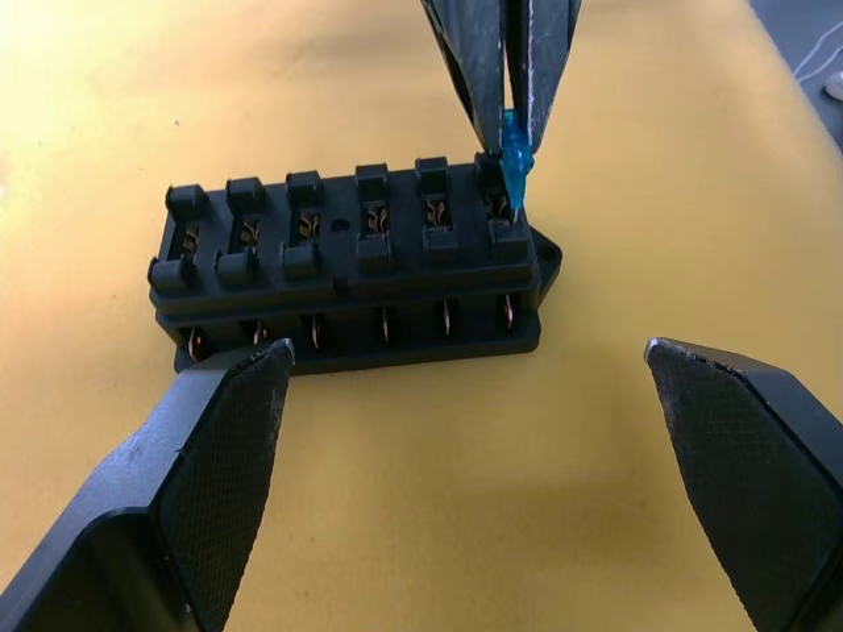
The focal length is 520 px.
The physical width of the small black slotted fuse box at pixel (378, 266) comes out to 4.9 centimeters.
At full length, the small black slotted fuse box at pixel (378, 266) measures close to 10.1 centimeters.
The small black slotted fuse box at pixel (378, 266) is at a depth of 11.5 centimeters.
